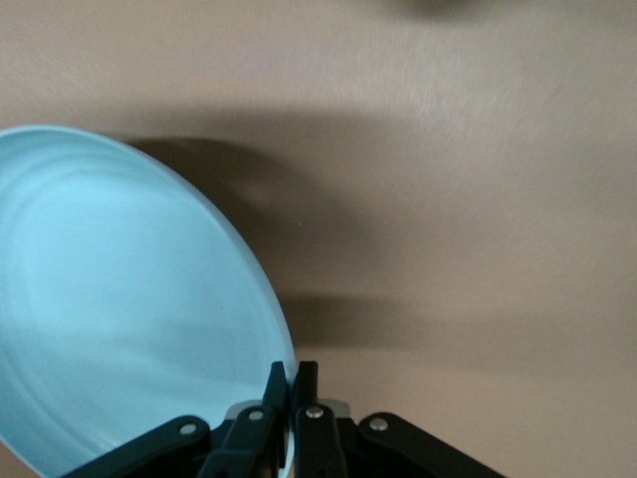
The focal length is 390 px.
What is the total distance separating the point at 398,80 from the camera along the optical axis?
164 mm

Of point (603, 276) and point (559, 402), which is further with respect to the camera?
point (559, 402)

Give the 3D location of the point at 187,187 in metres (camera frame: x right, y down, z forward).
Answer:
(-0.051, -0.020, 0.147)

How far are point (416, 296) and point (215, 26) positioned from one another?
15.4cm

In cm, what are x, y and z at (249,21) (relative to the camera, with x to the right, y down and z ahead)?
(-3.0, -9.2, 16.0)

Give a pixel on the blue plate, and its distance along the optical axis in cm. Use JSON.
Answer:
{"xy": [120, 300], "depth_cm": 19.9}

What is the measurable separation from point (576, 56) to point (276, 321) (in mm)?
163

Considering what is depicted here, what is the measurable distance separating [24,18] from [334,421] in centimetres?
20.5

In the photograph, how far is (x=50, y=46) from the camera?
16.7 centimetres

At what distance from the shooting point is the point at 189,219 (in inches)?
6.59

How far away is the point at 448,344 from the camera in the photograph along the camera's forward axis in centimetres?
20.0

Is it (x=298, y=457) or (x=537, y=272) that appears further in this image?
(x=537, y=272)

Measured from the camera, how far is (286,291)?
0.197 m

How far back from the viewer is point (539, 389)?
20.6cm

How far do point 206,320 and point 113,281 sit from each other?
0.175 feet

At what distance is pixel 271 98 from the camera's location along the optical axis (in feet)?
0.555

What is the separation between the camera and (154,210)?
0.559 feet

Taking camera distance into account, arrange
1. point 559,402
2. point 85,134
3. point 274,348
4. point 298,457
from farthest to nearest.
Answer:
1. point 559,402
2. point 274,348
3. point 85,134
4. point 298,457
